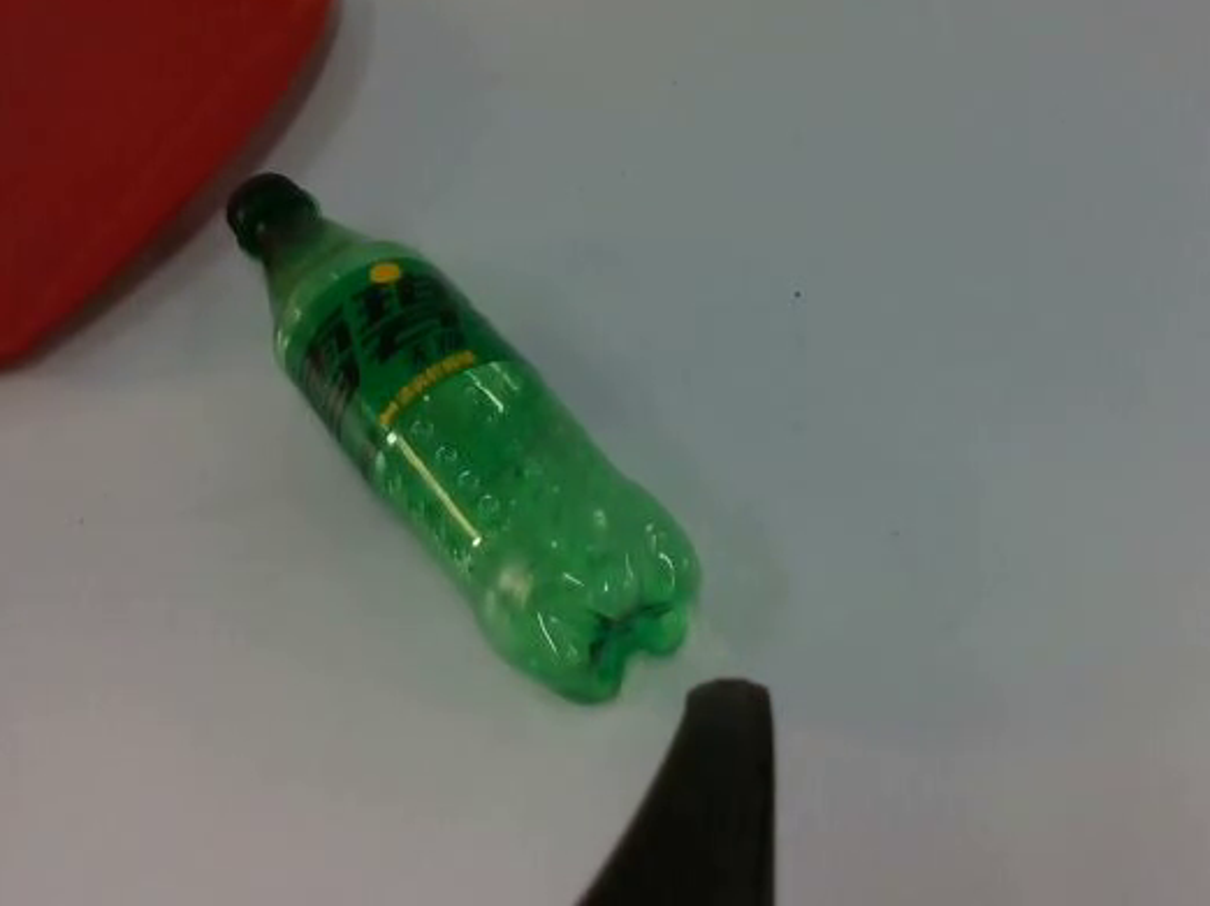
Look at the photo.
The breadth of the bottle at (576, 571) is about 6.0 cm.
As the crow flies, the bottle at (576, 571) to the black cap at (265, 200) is 20.8 cm.
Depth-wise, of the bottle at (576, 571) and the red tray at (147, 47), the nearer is the bottle.
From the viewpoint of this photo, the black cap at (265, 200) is 52.0 cm away.
